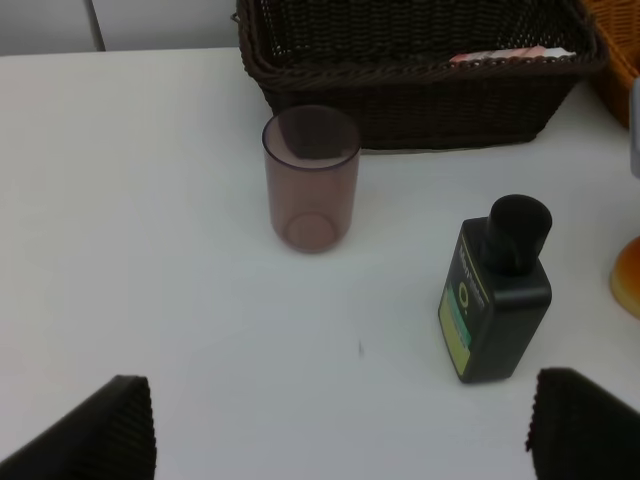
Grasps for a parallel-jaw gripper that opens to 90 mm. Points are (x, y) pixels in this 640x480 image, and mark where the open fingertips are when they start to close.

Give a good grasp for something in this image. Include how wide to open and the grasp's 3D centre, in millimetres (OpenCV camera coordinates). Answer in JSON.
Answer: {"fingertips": [[249, 168], [371, 172]], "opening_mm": 89, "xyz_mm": [-10, -53, 440]}

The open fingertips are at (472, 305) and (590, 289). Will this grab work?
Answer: No

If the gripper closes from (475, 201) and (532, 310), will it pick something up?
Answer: Yes

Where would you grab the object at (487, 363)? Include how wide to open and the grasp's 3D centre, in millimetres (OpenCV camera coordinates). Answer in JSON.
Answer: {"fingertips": [[446, 265], [574, 250]], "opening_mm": 75, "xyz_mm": [104, 8, 340]}

